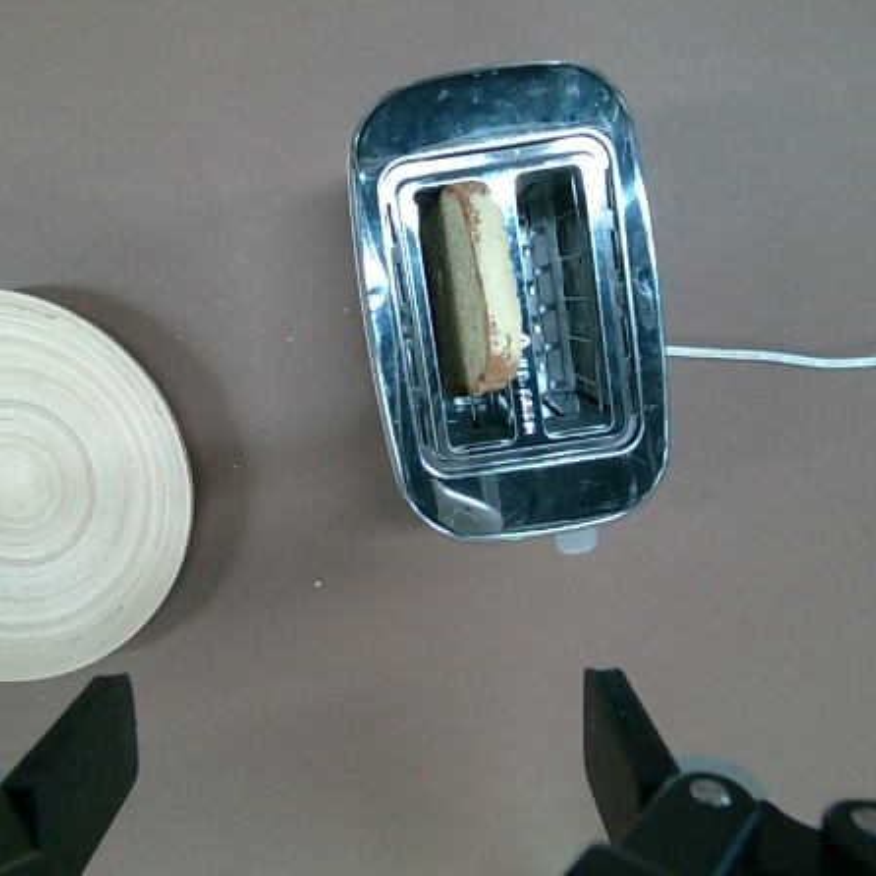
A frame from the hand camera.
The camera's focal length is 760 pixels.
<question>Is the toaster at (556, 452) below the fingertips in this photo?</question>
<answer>no</answer>
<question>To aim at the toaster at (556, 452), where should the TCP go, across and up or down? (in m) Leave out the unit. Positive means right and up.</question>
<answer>[0.091, 0.007]</answer>
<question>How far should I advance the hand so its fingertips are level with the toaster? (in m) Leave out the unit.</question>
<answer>0.245</answer>
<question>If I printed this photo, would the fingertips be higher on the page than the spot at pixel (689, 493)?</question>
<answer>no</answer>
